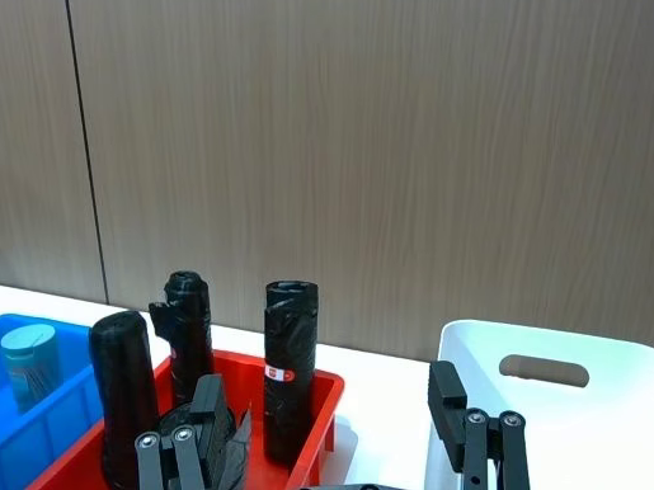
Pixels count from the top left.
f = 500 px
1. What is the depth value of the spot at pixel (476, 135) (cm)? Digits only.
51.9
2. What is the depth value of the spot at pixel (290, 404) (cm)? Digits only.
43.4
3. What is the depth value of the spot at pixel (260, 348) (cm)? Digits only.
65.0
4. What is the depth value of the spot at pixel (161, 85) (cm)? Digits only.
60.0
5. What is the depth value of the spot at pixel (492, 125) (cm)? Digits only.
51.2
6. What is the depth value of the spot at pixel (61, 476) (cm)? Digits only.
35.5
